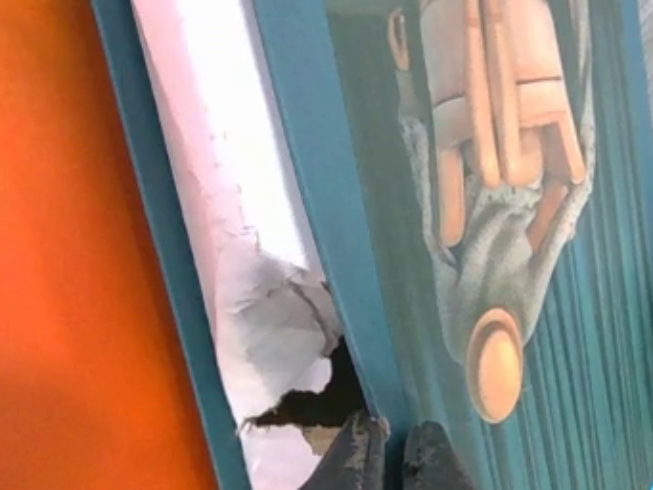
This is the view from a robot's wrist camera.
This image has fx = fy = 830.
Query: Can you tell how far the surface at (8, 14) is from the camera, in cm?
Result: 13.3 centimetres
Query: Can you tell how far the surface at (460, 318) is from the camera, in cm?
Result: 16.0 centimetres
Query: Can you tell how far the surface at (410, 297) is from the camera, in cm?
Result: 14.7 centimetres
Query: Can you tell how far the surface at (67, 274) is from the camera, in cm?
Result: 13.9 centimetres
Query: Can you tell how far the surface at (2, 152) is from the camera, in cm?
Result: 13.3 centimetres
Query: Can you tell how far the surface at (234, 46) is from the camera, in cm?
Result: 12.2 centimetres
